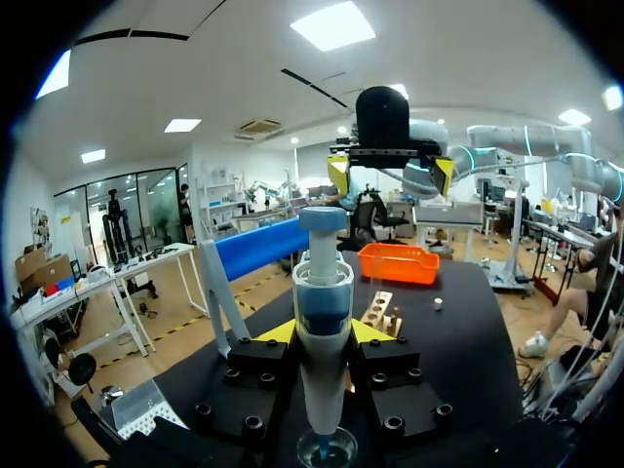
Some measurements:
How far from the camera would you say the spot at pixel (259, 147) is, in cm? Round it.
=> I'd estimate 534 centimetres.
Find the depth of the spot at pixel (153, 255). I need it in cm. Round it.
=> Roughly 132 centimetres from the viewpoint.
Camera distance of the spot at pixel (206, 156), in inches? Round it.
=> 163 inches from the camera.
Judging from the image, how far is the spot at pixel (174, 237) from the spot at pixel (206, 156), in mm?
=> About 2529 millimetres apart.
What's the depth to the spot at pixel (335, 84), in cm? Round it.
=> It's 231 centimetres away.
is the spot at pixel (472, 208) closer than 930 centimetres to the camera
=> yes
